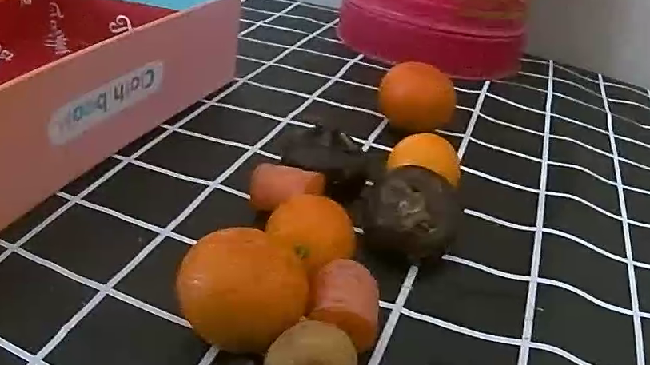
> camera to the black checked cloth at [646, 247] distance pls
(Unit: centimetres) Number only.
25.9
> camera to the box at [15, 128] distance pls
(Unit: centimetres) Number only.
19.9
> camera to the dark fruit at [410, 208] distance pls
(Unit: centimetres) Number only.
21.7
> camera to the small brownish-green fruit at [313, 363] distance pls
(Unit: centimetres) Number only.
15.3
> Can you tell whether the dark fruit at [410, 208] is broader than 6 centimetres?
Nope
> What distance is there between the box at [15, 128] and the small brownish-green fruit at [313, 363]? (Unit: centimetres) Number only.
14.2
